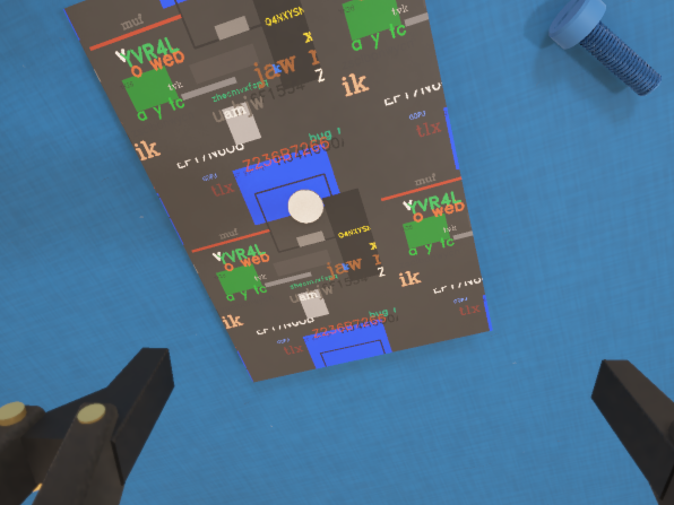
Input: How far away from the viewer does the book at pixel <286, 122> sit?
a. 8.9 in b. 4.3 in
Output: a. 8.9 in
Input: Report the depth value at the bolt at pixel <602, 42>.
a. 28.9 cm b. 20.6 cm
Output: b. 20.6 cm
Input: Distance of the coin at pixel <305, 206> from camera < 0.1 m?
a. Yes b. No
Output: b. No
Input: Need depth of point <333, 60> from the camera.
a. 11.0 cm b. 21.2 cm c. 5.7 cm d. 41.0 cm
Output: b. 21.2 cm
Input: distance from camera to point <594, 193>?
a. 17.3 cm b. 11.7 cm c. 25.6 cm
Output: c. 25.6 cm
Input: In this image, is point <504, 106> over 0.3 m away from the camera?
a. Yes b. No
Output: b. No
